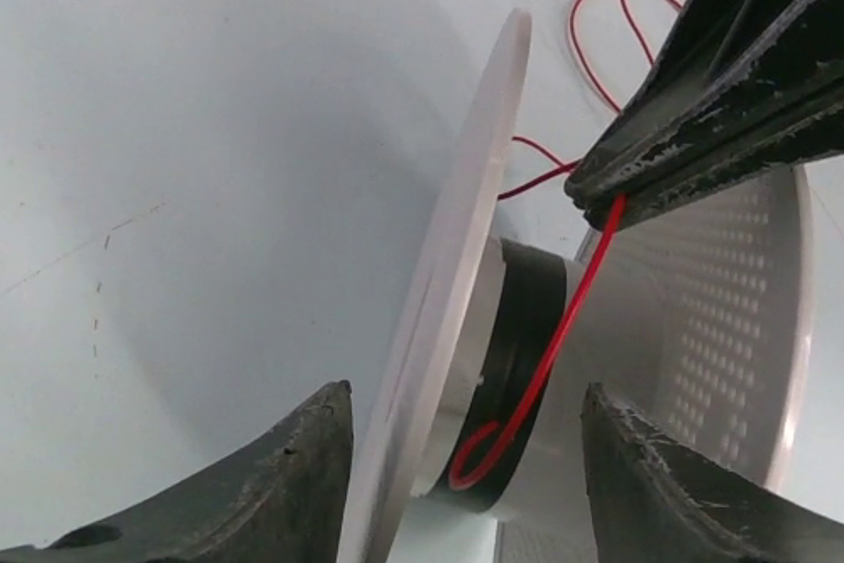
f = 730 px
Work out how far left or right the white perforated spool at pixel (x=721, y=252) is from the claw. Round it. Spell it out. Six centimetres right.
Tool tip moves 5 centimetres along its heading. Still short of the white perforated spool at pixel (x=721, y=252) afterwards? Nope.
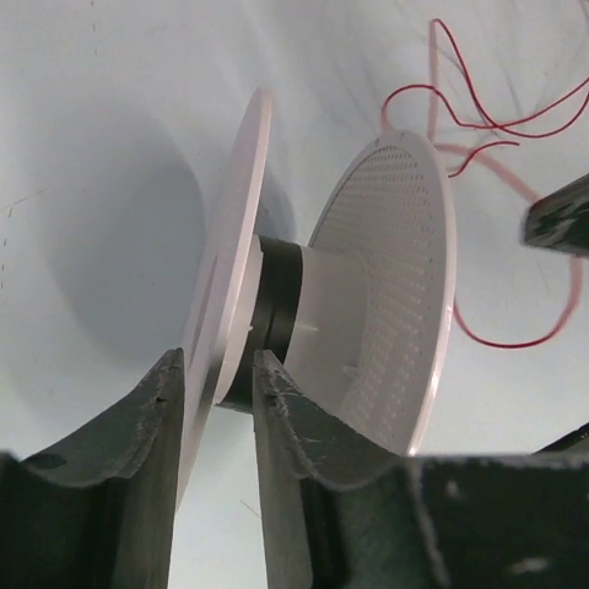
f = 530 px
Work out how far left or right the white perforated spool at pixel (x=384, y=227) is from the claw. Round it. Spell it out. Seven centimetres right.
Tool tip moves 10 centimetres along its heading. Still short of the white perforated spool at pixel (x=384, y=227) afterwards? Nope.
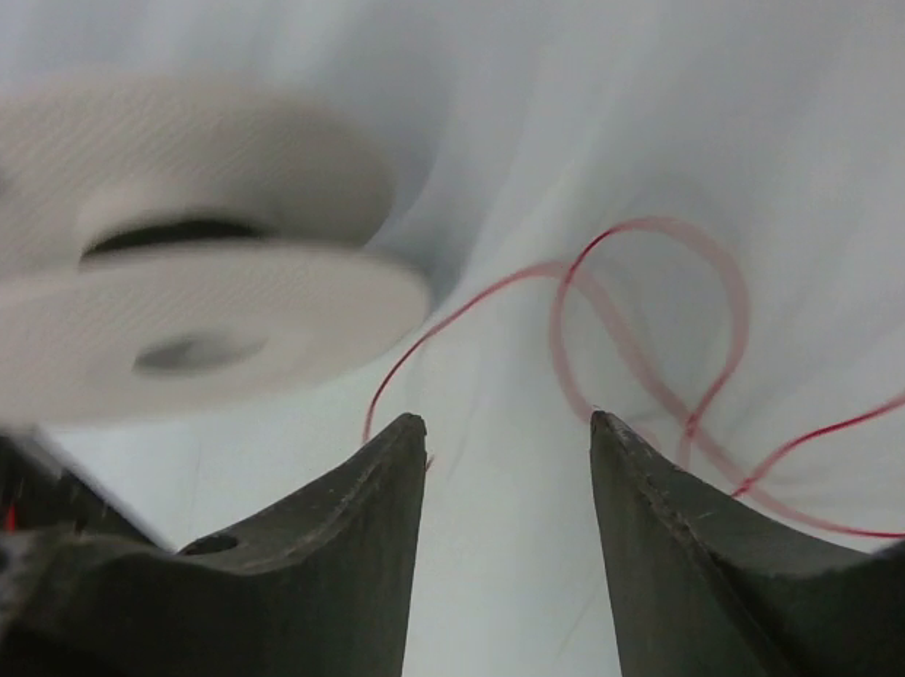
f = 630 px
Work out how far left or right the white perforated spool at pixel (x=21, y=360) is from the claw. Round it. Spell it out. Sixteen centimetres left.
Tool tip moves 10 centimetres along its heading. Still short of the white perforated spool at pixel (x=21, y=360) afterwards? Nope.
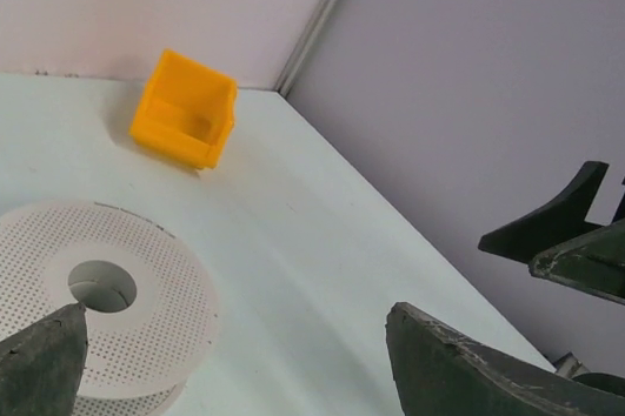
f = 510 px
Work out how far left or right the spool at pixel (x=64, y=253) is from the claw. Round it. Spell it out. Fourteen centimetres left.
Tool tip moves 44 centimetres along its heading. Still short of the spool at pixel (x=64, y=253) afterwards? Nope.
